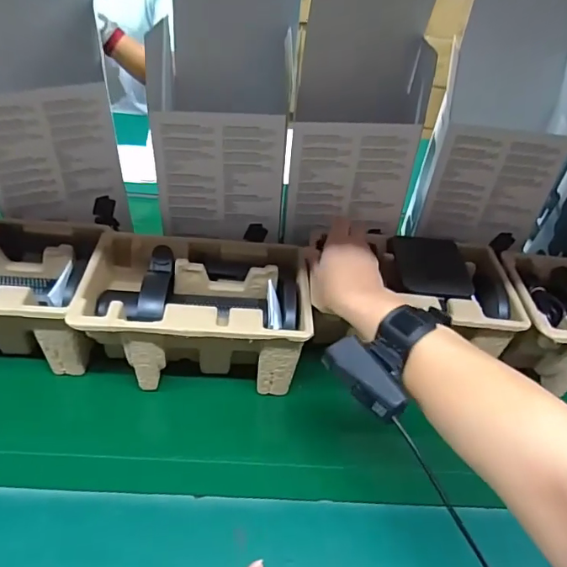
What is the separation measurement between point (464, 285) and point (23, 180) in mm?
518

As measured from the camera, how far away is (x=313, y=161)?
21.55 inches

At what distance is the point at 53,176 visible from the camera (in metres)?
0.568

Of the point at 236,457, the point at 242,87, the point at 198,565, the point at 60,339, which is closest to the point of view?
the point at 198,565

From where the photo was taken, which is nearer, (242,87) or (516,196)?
(516,196)

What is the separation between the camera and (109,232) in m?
0.523

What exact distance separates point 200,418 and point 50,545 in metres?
0.208

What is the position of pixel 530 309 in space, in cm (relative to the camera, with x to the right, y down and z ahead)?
(25.8, 2.8, 49.6)

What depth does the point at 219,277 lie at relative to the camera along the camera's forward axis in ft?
1.773

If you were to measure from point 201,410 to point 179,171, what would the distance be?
0.282 meters

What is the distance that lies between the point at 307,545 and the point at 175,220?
1.270 ft

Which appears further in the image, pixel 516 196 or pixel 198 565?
pixel 516 196

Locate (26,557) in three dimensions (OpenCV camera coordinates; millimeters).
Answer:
(-205, 218, 377)

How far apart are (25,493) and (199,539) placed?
0.159 metres

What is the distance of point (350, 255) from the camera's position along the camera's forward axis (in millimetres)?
455

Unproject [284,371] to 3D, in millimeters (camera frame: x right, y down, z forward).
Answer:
(1, 90, 485)

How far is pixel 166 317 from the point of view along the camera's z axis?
0.437 m

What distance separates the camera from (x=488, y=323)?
0.486 meters

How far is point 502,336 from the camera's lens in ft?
1.624

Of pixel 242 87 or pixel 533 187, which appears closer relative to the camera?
pixel 533 187

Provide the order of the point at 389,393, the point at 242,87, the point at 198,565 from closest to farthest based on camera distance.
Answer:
the point at 389,393, the point at 198,565, the point at 242,87

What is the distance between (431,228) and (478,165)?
0.325ft

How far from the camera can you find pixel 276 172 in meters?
0.556
